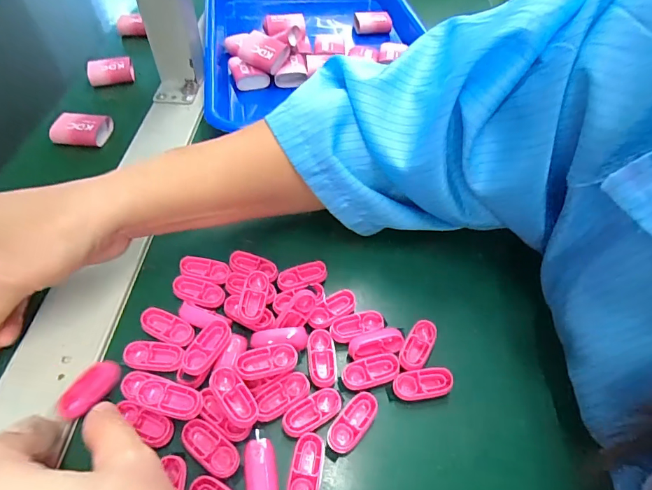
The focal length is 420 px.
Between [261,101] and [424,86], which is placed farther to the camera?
[261,101]

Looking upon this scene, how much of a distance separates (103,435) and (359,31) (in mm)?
504

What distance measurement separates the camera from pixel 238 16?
22.06 inches

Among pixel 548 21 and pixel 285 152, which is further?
pixel 285 152

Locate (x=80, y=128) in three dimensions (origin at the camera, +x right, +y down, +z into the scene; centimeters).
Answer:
(-21.8, -10.3, 36.8)

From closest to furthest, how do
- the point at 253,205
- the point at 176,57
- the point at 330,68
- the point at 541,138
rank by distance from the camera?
1. the point at 541,138
2. the point at 253,205
3. the point at 330,68
4. the point at 176,57

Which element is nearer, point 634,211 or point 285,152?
point 634,211

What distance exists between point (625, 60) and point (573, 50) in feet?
0.07

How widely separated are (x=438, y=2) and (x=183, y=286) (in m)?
0.66

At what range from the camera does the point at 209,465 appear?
0.21 metres

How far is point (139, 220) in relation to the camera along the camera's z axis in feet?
0.78

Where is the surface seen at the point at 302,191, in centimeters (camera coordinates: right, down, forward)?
(-1.5, -3.5, 27.2)

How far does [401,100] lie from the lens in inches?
10.15

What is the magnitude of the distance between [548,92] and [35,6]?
4.071ft

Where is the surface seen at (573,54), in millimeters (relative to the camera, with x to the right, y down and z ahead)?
(114, -87, 191)

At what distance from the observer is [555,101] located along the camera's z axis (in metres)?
0.20

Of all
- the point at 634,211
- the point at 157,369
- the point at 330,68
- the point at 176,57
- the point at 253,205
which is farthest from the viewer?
the point at 176,57

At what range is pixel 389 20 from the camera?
1.709 ft

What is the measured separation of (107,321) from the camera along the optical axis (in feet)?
0.88

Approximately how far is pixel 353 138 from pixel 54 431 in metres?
0.22

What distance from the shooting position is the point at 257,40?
0.42m

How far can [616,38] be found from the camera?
0.590ft

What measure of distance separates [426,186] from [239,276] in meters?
0.14
